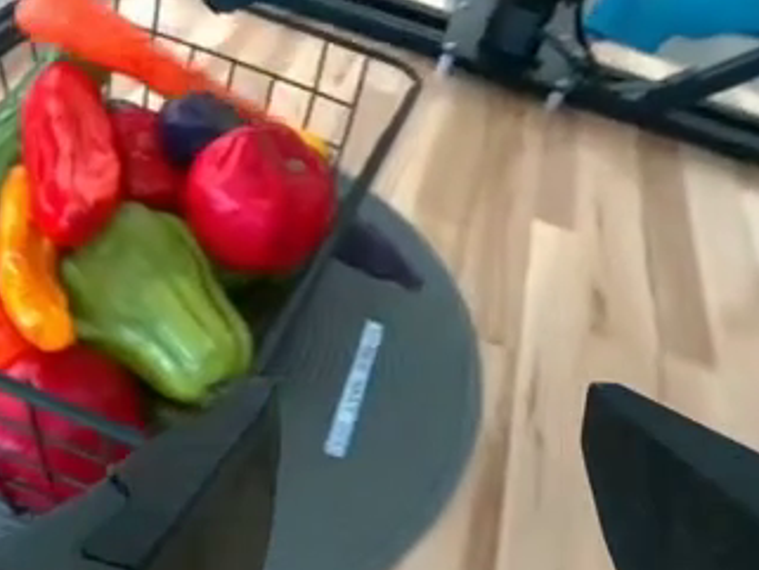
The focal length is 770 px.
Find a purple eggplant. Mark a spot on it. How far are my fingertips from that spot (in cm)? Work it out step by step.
Where the fingertips would meet: at (447, 420), depth ≈ 11.0 cm
Purple eggplant: at (199, 114), depth ≈ 36.3 cm
Forward = object depth - fingertip depth = 36.3 - 11.0 = 25.3 cm
Right of the fingertips ≈ -9.4 cm
Down from the fingertips ≈ -10.1 cm
Distance = √(forward² + right² + down²) = √(25.3² + (-9.4)² + (-10.1)²) = 28.8 cm
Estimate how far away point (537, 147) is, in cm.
64.8
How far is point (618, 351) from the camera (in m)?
0.485
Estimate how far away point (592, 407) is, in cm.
10.5
